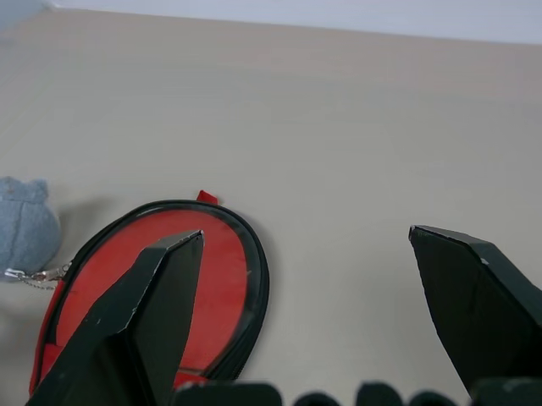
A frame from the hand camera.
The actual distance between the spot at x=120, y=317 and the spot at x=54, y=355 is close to 245 millimeters.
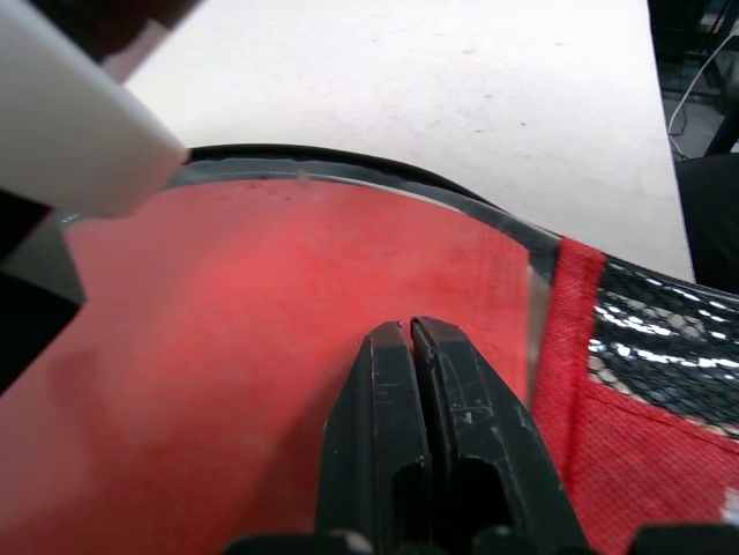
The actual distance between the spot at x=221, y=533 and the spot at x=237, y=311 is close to 51 millimeters.
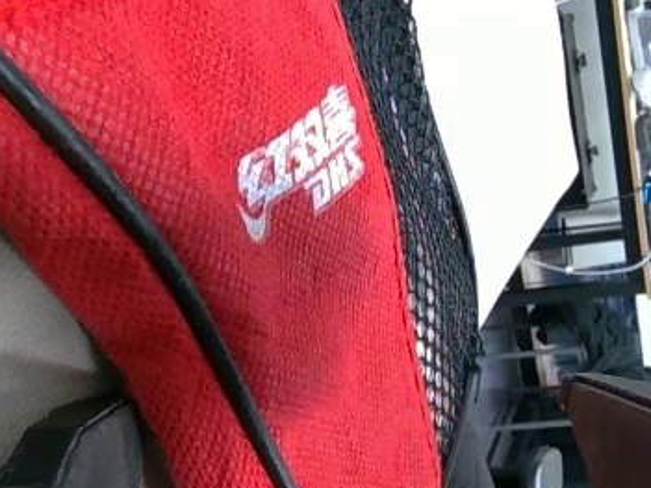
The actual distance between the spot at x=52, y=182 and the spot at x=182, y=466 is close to 42 millimeters.
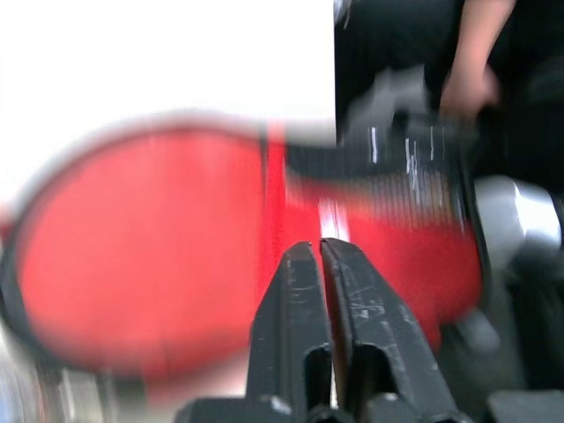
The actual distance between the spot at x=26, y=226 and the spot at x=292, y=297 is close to 200 millimeters.
